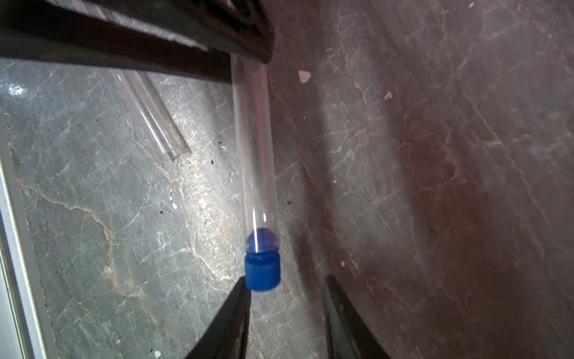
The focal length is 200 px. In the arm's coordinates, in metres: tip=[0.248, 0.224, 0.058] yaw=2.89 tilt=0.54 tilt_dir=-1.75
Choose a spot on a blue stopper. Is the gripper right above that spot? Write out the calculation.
Blue stopper: at (262, 263)
Going straight down, the gripper lands at: (288, 259)
Error right in the image ≈ -0.009 m
Error up in the image ≈ 0.017 m
Image right, in the arm's axes = (cos(yaw), sin(yaw)) = (cos(2.89), sin(2.89)) = (-0.969, 0.249)
Image up, in the arm's axes = (-sin(yaw), cos(yaw)) = (-0.249, -0.969)
Move = error right · image right + error up · image up = -0.009 · (-0.969, 0.249) + 0.017 · (-0.249, -0.969) = (0.004, -0.019) m
Goal = tip + move = (0.248, 0.224) + (0.004, -0.019) = (0.252, 0.205) m
Length of the move = √(0.004² + (-0.019)²) = 0.019 m
Lined up (within 0.02 m)? 0.019 < 0.02, so yes
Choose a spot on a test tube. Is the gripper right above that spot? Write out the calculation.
Test tube: at (260, 232)
Going straight down, the gripper lands at: (288, 259)
Error right in the image ≈ -0.010 m
Error up in the image ≈ 0.028 m
Image right, in the arm's axes = (cos(yaw), sin(yaw)) = (cos(2.89), sin(2.89)) = (-0.969, 0.249)
Image up, in the arm's axes = (-sin(yaw), cos(yaw)) = (-0.249, -0.969)
Move = error right · image right + error up · image up = -0.010 · (-0.969, 0.249) + 0.028 · (-0.249, -0.969) = (0.003, -0.030) m
Goal = tip + move = (0.248, 0.224) + (0.003, -0.030) = (0.251, 0.194) m
Length of the move = √(0.003² + (-0.030)²) = 0.030 m
Lined up (within 0.02 m)? 0.030 ≥ 0.02, so no
